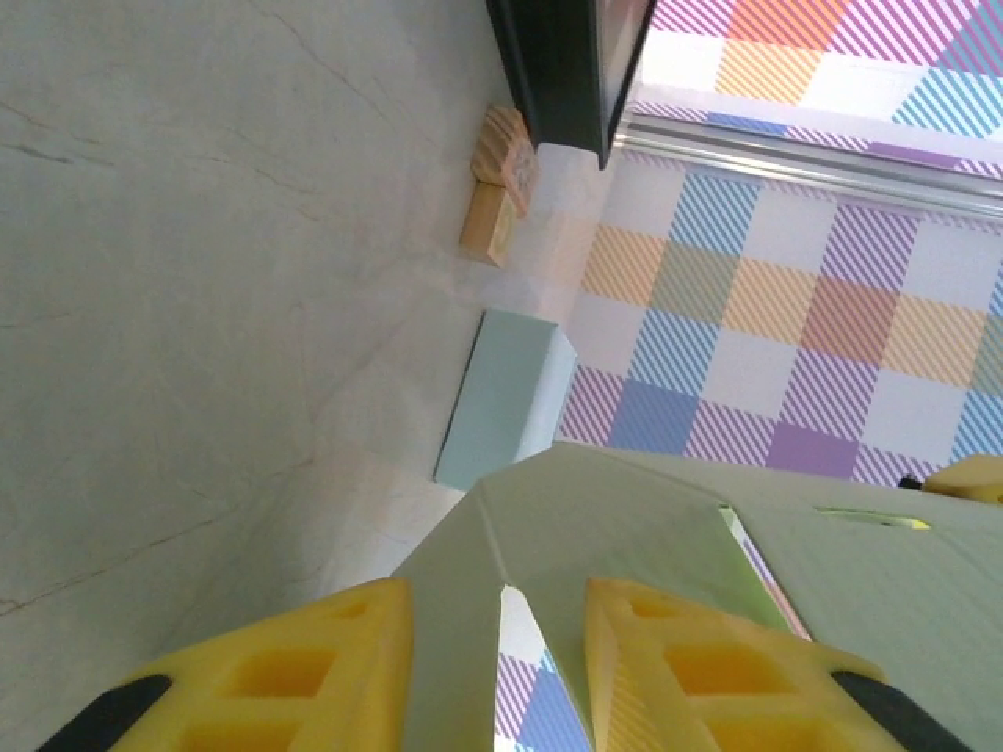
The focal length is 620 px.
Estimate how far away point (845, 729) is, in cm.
5.4
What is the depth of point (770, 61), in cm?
59.0
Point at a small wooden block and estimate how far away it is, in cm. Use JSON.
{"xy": [489, 223], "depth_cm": 27.6}
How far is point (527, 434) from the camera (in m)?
0.341
